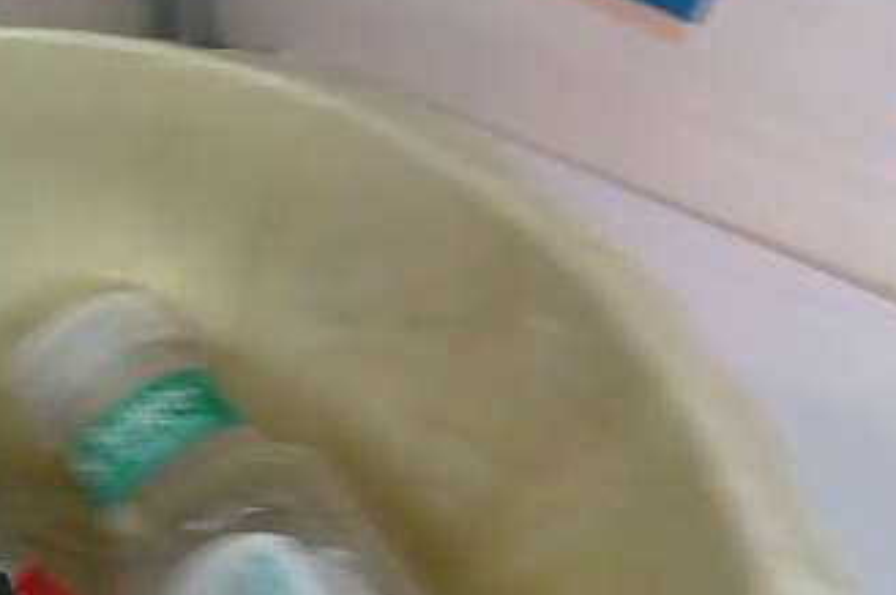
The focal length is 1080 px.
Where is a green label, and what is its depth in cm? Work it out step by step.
Pixel: (154, 429)
Endpoints: (79, 479), (218, 386)
Apparent span = sqrt((218 - 79)^2 + (479 - 386)^2) = 167 px
Real span: about 3.7 cm
Depth = focal length * real span / apparent span = 1080 * 3.7 / 167 = 23.9 cm
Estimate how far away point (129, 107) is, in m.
0.23
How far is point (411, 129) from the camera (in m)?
0.22
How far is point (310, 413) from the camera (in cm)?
28.1
